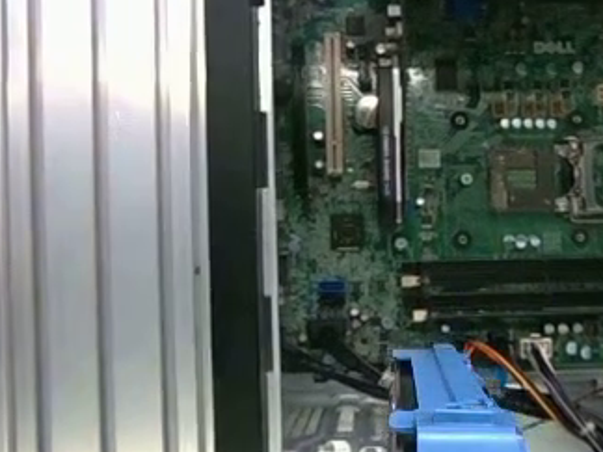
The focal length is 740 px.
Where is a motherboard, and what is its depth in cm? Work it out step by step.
Position in the image: (475, 162)
Edge pixels: (467, 337), (474, 8)
Size in the image = √((474 - 467)² + (337 - 8)²) = 329 px
Actual size ≈ 20.6 cm
Depth = focal length × actual size / size in the image = 740 × 20.6 / 329 = 46.3 cm
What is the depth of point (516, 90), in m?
0.47
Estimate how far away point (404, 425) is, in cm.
13.7
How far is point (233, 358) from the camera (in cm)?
29.9
